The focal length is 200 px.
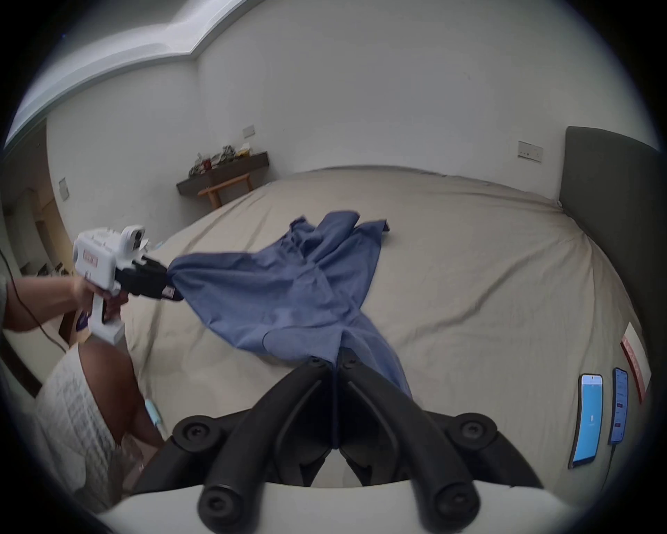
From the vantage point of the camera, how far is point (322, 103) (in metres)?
1.07

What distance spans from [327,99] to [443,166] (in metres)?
0.89

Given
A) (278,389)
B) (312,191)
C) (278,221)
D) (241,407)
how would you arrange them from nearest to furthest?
(278,389), (241,407), (278,221), (312,191)

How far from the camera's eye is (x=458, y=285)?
0.30 meters

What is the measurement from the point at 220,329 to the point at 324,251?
0.26 metres

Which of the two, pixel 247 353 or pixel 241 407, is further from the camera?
pixel 247 353

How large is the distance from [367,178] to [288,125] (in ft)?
2.92

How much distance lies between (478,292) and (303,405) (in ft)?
1.13

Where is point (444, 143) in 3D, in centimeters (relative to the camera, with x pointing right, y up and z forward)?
(65.5, 72.4, 88.6)

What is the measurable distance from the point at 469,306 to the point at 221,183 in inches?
62.52

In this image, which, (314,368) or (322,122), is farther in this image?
(322,122)

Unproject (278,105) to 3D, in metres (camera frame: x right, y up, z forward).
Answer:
(-0.431, 1.296, 1.199)

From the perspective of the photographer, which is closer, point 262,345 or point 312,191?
point 262,345

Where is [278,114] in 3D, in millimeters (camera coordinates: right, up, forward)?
(-443, 1239, 1258)

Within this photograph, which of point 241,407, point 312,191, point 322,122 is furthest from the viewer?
point 322,122

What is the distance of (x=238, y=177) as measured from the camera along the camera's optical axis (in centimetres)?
132.2

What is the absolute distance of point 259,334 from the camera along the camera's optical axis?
0.21 metres

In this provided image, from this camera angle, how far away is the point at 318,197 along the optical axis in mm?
811

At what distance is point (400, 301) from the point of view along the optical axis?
30.2 centimetres

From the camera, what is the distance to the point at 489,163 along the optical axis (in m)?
0.80

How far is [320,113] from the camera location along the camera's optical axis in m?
1.13

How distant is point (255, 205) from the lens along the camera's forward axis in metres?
0.87

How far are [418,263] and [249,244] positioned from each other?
0.45 meters
